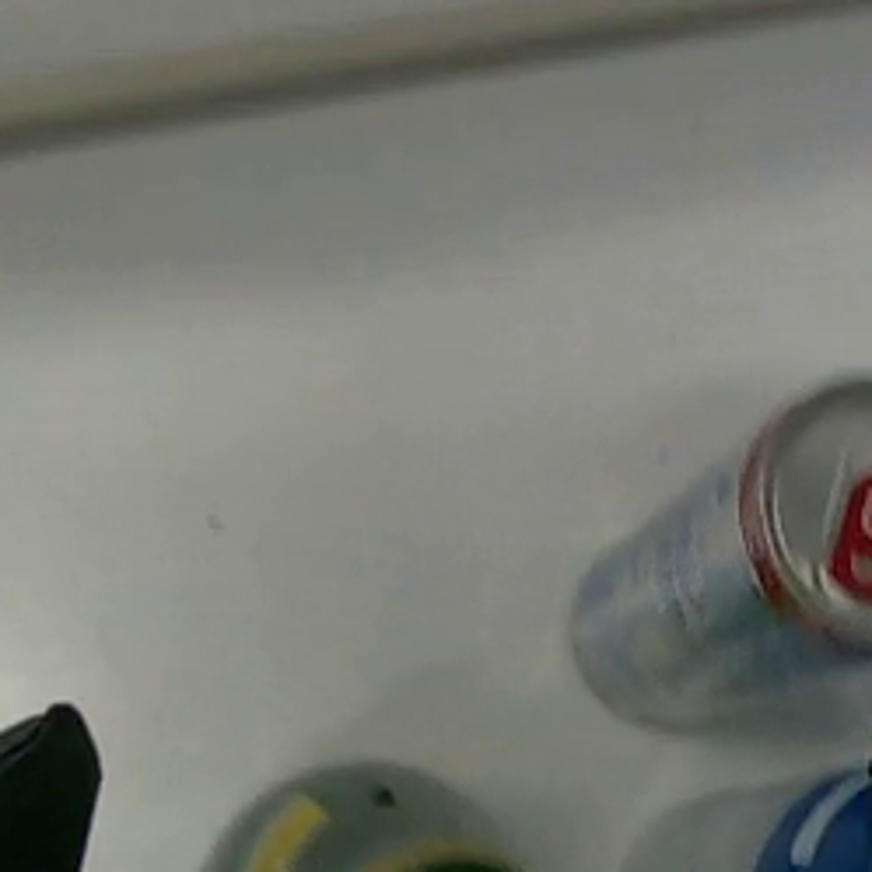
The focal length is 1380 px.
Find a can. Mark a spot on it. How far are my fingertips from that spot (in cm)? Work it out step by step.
Where the fingertips would meet: pixel (476, 757), depth ≈ 14.9 cm
Can: pixel (842, 548), depth ≈ 24.4 cm
Forward = object depth - fingertip depth = 24.4 - 14.9 = 9.5 cm
Right of the fingertips ≈ 6.1 cm
Down from the fingertips ≈ -2.6 cm
Distance = sqrt(forward^2 + right^2 + down^2) = sqrt(9.5^2 + 6.1^2 + (-2.6)^2) = 11.6 cm
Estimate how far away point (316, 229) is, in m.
0.373
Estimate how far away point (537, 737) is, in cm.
35.9
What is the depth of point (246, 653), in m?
0.347
